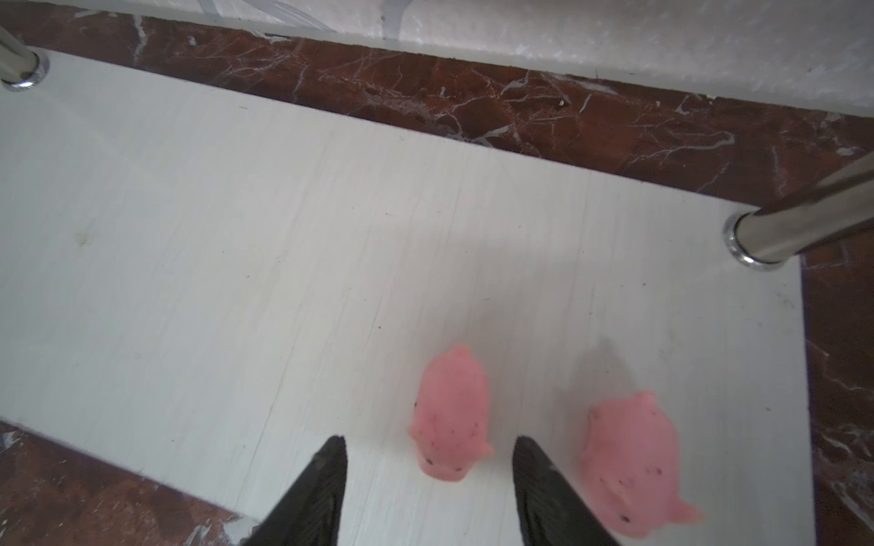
<question>If paint floods the photo upward from the bottom, does the chrome post seen at (778, 232) stay clear of it longer than the small pink plastic pig seen at (447, 431)? Return JSON.</question>
<answer>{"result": "yes"}</answer>
<question>To push the chrome post seen at (778, 232) off the farther of the photo's left and right edges, which side of it do I poke, right or left? Return JSON.</question>
<answer>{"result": "right"}</answer>
<question>Turning the image 90 degrees clockwise, in which half would the chrome post seen at (778, 232) land, top or bottom? Return JSON.</question>
<answer>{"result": "bottom"}</answer>
